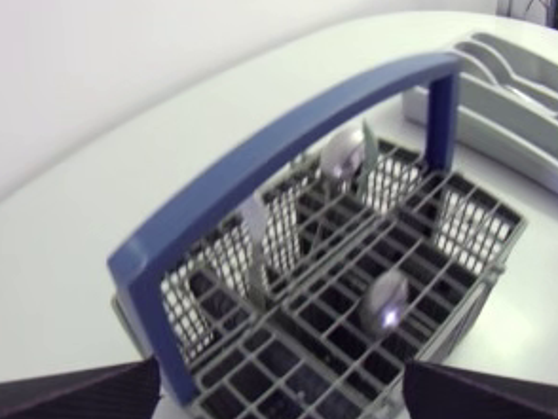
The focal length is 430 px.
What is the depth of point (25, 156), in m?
0.51
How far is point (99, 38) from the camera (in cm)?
48.8
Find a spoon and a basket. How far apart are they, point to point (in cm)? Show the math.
Spoon: at (384, 296), depth: about 20.2 cm
Basket: at (336, 311), depth: about 22.2 cm
Difference across the image: about 2.2 cm
Depth difference = 22.2 - 20.2 = 2.0 cm
Distance = sqrt(difference across the image^2 + depth difference^2) = sqrt(2.2^2 + 2.0^2) = 3.0 cm
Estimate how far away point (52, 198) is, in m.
0.49
